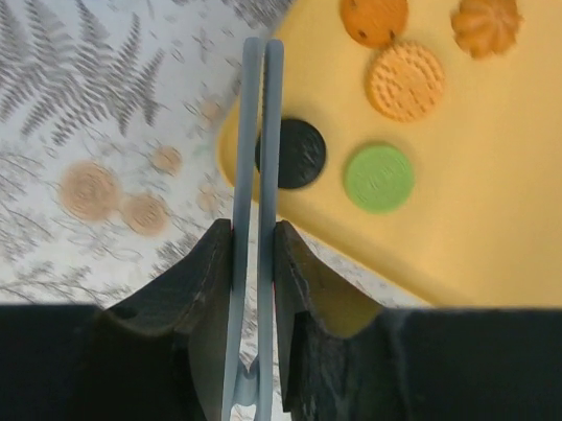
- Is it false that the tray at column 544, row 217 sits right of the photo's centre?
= no
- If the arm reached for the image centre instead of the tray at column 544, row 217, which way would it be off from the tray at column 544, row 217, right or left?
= left
